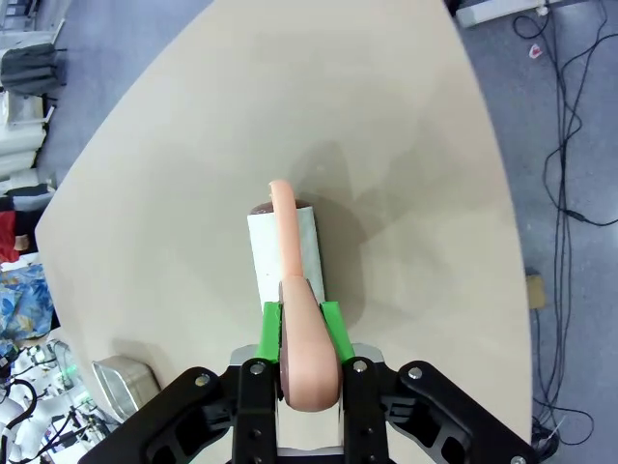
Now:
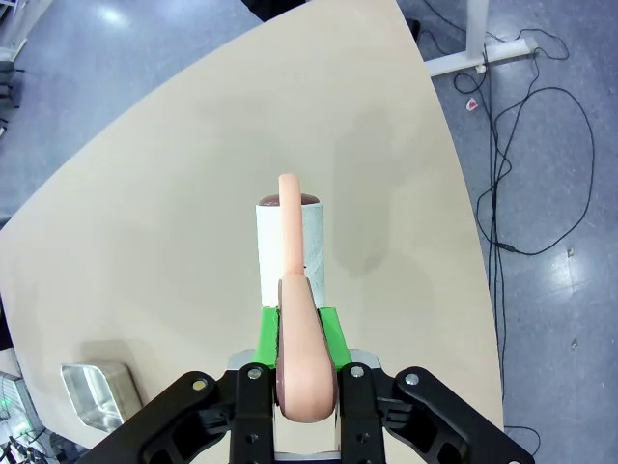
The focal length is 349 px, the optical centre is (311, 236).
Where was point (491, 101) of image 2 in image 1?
[557, 47]
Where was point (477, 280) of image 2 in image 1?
[512, 345]
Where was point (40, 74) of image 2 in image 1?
[82, 50]
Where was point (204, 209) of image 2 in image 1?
[193, 222]
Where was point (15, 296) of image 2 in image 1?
[58, 285]
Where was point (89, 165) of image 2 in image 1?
[94, 166]
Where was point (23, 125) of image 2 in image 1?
[72, 100]
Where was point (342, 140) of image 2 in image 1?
[333, 142]
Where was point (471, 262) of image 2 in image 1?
[507, 322]
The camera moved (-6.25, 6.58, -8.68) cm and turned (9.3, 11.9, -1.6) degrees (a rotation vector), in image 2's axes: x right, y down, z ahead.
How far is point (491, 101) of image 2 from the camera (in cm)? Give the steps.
Same point in image 1: (557, 47)
Lens distortion: too large to triangulate
Depth ≈ 100.6 cm
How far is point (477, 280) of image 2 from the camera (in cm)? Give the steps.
Same point in image 1: (512, 345)
Lens distortion: too large to triangulate
Depth ≈ 28.7 cm
